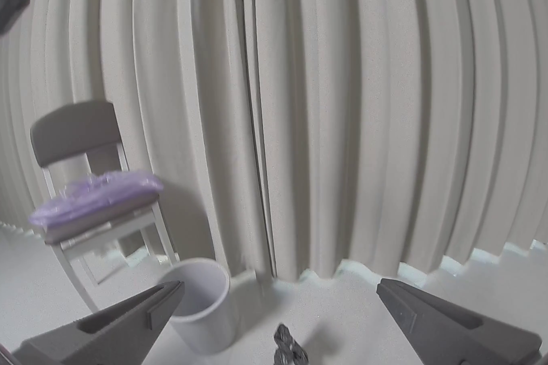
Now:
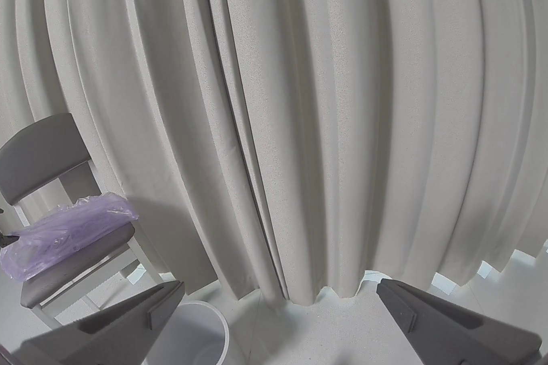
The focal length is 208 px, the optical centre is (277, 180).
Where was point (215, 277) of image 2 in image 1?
[212, 258]
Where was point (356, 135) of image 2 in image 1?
[332, 136]
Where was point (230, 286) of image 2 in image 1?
[227, 262]
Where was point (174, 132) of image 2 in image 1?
[206, 124]
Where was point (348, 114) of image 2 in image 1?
[326, 121]
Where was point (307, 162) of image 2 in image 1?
[298, 154]
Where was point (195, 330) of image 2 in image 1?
[194, 292]
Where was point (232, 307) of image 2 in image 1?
[225, 284]
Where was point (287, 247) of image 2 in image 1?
[279, 221]
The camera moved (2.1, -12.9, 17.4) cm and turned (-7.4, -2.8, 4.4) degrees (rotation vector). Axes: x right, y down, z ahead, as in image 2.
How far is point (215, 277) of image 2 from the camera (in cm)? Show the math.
Same point in image 1: (212, 258)
Lens distortion: too large to triangulate
Depth ≈ 76.4 cm
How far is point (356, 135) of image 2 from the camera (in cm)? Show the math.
Same point in image 1: (332, 136)
Lens distortion: small
Without the rotation = (332, 136) rotated by (7.4, 2.8, -4.4) degrees = (341, 101)
Parallax in y = 101 - 135 = -34 px
Pixels from centre = 101 - 180 = -79 px
Depth = (focal length × move down - pixels from centre × move ahead) / parallax = (208 × (-12.9) - (-79) × 17.4) / (-34) = (-2683.2 - (-1374.6)) / (-34) = -1308.6 / (-34) = 38.5 cm
